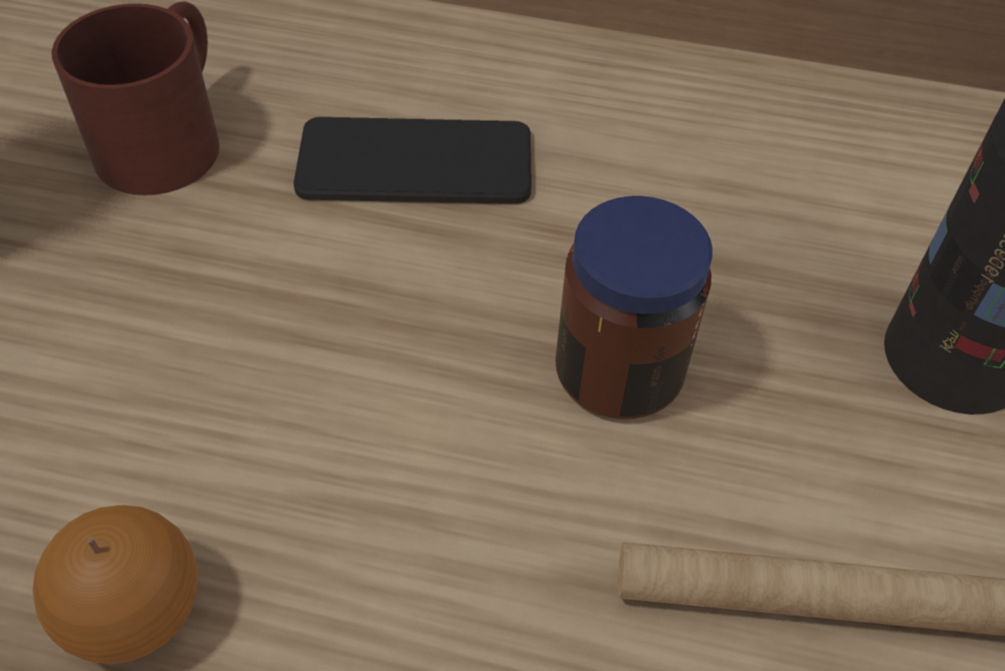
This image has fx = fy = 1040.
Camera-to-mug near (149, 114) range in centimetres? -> Close to 58.5 cm.
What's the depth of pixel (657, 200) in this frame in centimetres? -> Close to 49.4 cm.
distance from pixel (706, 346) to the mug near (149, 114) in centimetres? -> The distance is about 33.6 cm.
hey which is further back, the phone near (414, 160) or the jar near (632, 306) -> The phone.
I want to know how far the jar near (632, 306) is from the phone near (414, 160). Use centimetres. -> It's about 22.9 cm.
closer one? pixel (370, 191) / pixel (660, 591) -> That's pixel (660, 591).
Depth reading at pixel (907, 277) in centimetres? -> Close to 60.3 cm.
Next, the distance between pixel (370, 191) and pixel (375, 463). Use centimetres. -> approx 18.4 cm
